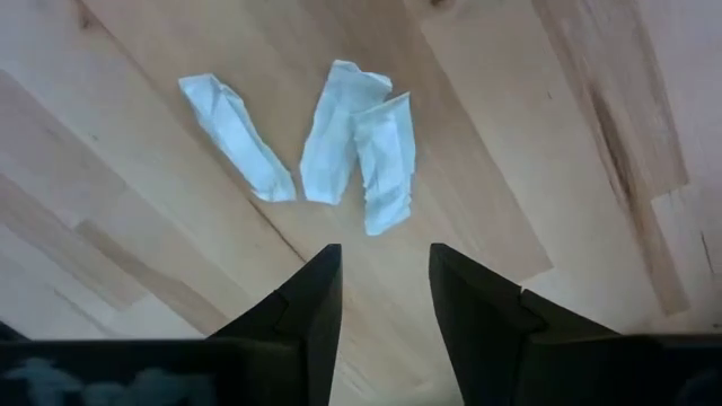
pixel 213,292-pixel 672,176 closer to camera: pixel 672,176
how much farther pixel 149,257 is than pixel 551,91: 5.1 centimetres
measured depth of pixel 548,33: 11.8 centimetres
